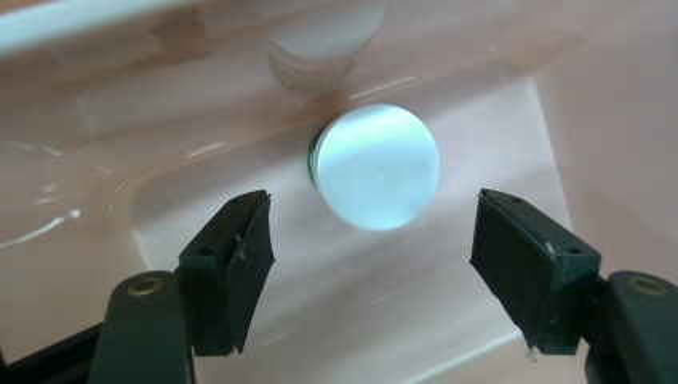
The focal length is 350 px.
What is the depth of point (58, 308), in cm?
15.0
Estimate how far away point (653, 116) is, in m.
0.131
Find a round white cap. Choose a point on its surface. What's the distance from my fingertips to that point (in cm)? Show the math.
Where the fingertips would meet: pixel (368, 215), depth ≈ 11.4 cm
Round white cap: pixel (378, 167), depth ≈ 10.9 cm
Ahead = object depth − fingertip depth = 10.9 − 11.4 = -0.5 cm
Right of the fingertips ≈ 0.3 cm
Down from the fingertips ≈ -1.5 cm
Total distance = √(ahead² + right² + down²) = √((-0.5)² + 0.3² + (-1.5)²) = 1.6 cm
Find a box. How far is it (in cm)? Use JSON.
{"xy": [96, 127], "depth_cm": 14.3}
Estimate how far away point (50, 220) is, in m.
0.146
